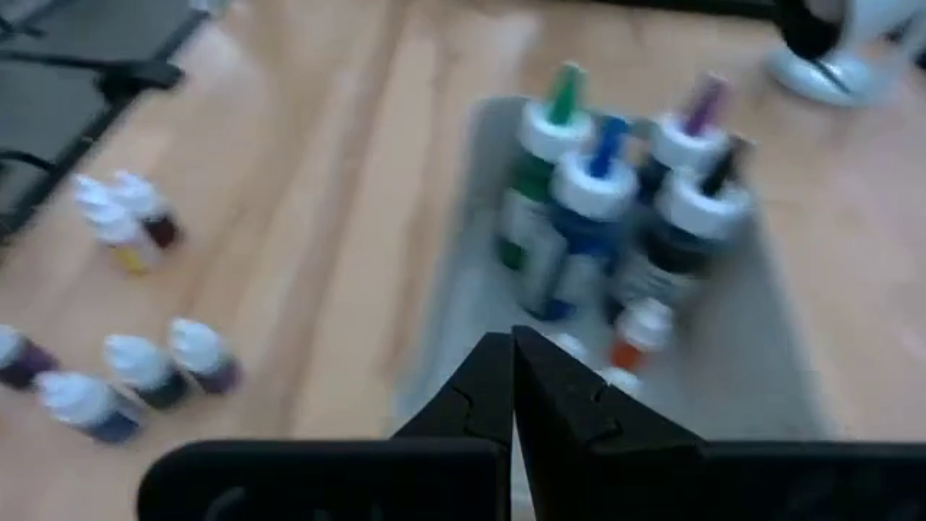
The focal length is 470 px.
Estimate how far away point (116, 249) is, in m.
0.245
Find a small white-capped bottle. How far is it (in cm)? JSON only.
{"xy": [204, 356], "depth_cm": 19.8}
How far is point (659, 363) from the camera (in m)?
0.247
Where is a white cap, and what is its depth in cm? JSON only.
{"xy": [139, 362], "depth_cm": 18.9}
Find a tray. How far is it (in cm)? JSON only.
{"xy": [728, 382], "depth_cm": 21.8}
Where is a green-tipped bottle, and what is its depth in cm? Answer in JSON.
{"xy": [557, 129], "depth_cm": 20.5}
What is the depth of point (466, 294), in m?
0.265
